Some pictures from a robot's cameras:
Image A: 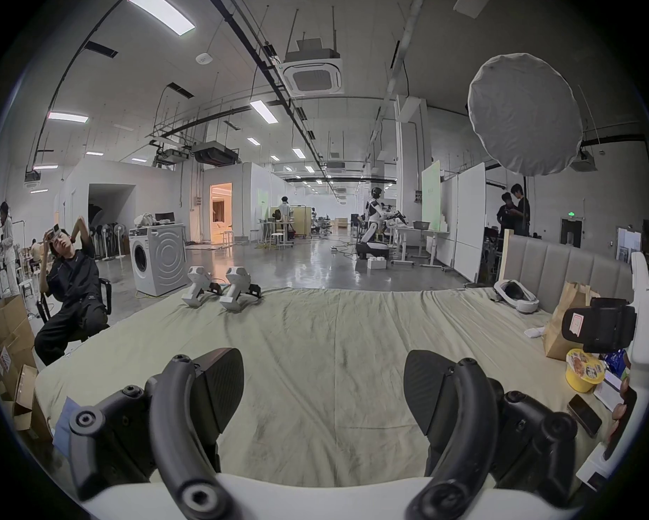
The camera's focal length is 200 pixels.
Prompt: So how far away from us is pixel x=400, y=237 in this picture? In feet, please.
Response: Its depth is about 14.5 ft.

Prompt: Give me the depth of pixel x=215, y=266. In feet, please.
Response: Looks like 12.2 ft.

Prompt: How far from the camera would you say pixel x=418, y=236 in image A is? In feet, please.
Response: 16.6 ft from the camera.

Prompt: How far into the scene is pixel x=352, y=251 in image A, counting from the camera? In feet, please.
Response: The camera is 16.4 ft from pixel x=352, y=251 in image A.

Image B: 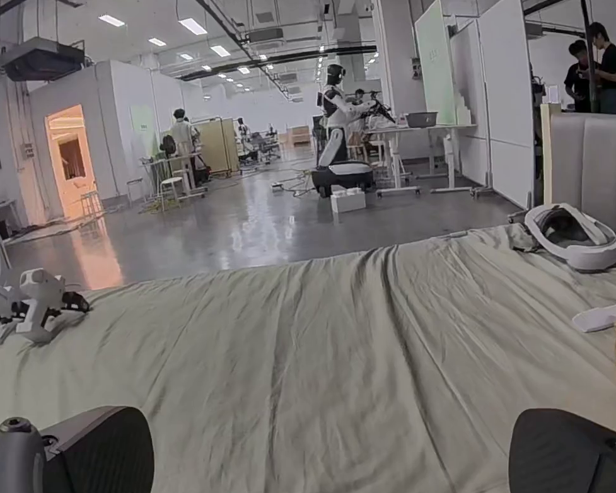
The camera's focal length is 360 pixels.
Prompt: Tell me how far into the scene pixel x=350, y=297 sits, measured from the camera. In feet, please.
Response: It's 2.5 ft away.

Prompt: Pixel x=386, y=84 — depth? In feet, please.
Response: 17.8 ft or so.

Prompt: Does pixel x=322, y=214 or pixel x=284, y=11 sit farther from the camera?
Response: The more distant is pixel x=284, y=11.

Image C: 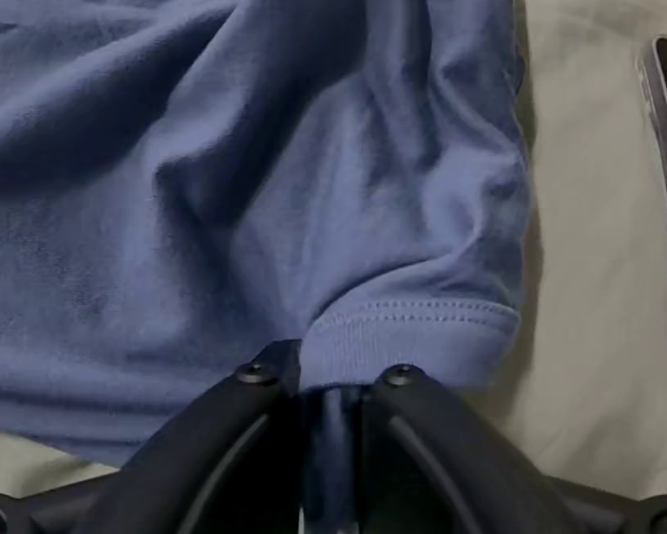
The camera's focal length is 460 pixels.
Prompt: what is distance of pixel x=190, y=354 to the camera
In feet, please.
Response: The depth is 0.4 ft.

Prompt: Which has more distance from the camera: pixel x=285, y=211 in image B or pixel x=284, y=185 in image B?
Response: Probably pixel x=284, y=185 in image B.

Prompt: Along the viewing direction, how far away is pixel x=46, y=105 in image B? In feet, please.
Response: 19.1 ft.

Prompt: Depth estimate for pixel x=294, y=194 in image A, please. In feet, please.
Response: Maybe 23.9 ft.

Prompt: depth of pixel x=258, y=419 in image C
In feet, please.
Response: The depth is 0.3 ft.

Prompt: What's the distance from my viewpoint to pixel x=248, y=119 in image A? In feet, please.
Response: About 17.4 ft.

